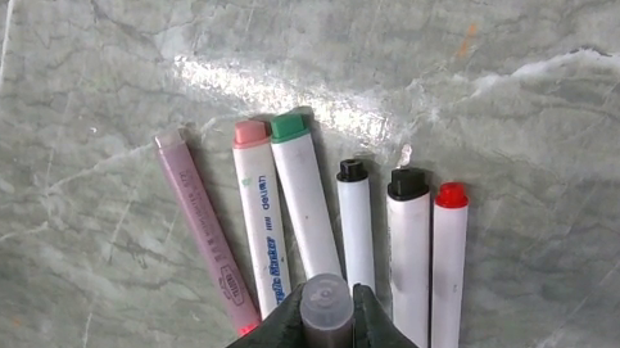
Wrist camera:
Do we move right or left to line up with the red cap near <452, 197>? Reply in plain English.
Answer:
I'm going with right.
What direction, left or right, puts the gripper in line with the green cap near <286, 126>? Reply in plain English.
Answer:
Easy: left.
Would the gripper still be short of the red cap near <452, 197> after advancing 1cm in the direction it points?
Answer:
Yes.
how far ahead of the gripper tips is the green cap near <286, 126> along its axis
Reply in plain English.
Answer:
4.4cm or so.
